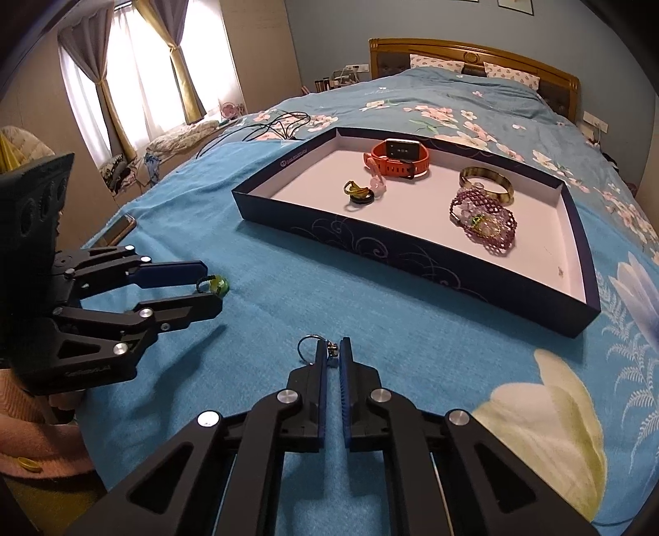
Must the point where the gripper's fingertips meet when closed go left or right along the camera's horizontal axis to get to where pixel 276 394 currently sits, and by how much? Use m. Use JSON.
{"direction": "left", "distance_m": 0.020}

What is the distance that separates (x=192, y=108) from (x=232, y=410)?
8.749 ft

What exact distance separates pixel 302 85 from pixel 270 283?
3.08m

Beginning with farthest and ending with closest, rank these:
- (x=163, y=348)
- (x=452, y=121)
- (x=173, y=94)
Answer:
1. (x=173, y=94)
2. (x=452, y=121)
3. (x=163, y=348)

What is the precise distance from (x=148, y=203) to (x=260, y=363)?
366 mm

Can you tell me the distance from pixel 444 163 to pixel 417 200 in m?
0.09

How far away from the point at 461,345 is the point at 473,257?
0.05 meters

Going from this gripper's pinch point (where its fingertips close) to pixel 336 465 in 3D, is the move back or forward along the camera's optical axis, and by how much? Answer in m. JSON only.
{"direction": "back", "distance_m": 0.033}

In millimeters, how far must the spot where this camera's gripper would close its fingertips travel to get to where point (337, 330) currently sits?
18

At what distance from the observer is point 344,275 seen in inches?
6.64

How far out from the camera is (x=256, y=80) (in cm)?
179.9

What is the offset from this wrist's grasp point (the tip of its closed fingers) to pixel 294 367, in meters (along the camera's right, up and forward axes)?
(-0.021, -0.008, 0.003)

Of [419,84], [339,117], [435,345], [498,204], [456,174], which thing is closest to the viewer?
[435,345]

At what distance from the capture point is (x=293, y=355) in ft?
0.45

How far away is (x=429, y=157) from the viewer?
254 millimetres

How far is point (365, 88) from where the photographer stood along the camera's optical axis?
113.8 cm

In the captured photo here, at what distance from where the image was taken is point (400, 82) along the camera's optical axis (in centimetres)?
117.1

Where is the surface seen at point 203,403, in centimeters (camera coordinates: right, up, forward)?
(-7.4, -6.8, 12.2)

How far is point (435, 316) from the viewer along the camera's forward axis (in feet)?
0.46

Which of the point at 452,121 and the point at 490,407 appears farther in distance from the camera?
the point at 452,121

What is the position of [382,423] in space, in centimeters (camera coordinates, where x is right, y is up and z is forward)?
(1.6, -4.3, 7.0)

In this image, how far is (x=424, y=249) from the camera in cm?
13.8

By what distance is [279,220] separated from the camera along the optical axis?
0.656 ft

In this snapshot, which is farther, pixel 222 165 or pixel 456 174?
pixel 222 165

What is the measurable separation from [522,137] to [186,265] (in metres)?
1.02

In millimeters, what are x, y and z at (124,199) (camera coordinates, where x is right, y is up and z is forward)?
(-1584, 661, 1372)
